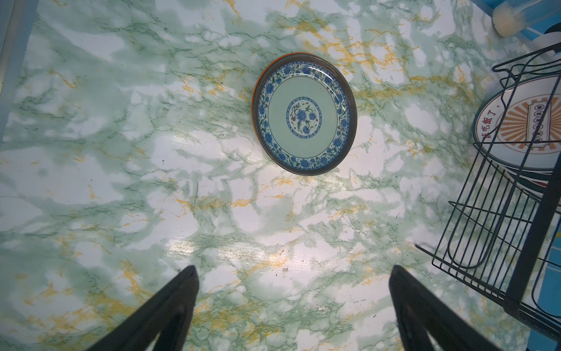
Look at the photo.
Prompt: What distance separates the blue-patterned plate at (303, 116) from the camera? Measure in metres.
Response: 0.276 metres

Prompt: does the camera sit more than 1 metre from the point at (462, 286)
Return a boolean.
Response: false

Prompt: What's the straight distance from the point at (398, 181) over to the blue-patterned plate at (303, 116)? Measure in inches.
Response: 8.9 inches

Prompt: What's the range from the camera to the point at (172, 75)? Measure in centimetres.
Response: 25.1 centimetres

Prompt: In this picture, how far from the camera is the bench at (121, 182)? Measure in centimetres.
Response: 24.4 centimetres

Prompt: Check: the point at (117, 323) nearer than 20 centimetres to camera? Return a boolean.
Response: false

